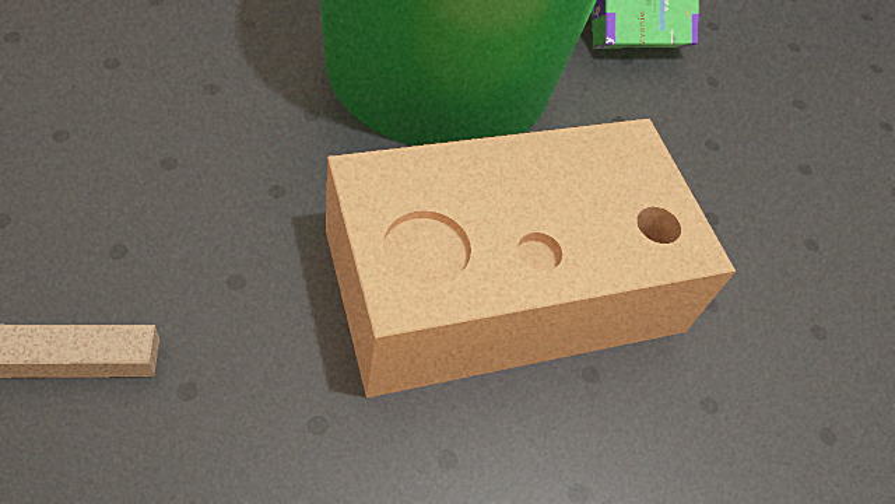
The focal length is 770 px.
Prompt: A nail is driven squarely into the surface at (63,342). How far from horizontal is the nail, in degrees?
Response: 90

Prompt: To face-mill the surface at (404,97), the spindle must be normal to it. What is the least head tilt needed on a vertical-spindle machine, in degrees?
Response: 85

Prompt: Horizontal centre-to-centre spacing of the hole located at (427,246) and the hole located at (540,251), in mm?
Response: 38

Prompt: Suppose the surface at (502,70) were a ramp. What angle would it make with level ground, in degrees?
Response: 86

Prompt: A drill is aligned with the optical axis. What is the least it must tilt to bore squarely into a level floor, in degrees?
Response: 35

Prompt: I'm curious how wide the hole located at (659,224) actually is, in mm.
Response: 16

